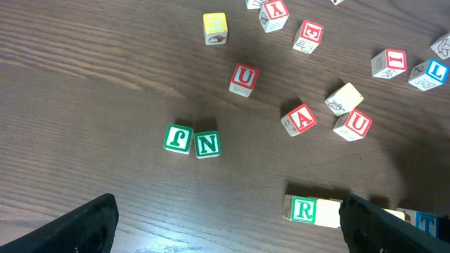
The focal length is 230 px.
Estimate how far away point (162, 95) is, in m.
0.31
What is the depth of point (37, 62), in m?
0.31
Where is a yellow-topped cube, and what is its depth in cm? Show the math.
Pixel: (214, 24)
Edges: (203, 28), (227, 28)
Size in pixels = 227 - 203 = 24 px
Physical size: about 3.2 cm
Distance = focal length * physical size / size in pixels = 230 * 3.2 / 24 = 30.7 cm
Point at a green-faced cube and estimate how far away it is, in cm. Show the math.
Pixel: (178, 134)
Edges: (175, 152), (181, 125)
Size in pixels = sqrt((181 - 175)^2 + (152 - 125)^2) = 28 px
Physical size: about 3.2 cm
Distance = focal length * physical size / size in pixels = 230 * 3.2 / 28 = 26.3 cm
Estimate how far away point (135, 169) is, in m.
0.29
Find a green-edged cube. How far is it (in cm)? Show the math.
Pixel: (299, 206)
Edges: (283, 206), (315, 212)
Size in pixels = sqrt((315 - 283)^2 + (212 - 206)^2) = 33 px
Physical size: about 3.8 cm
Distance = focal length * physical size / size in pixels = 230 * 3.8 / 33 = 26.5 cm
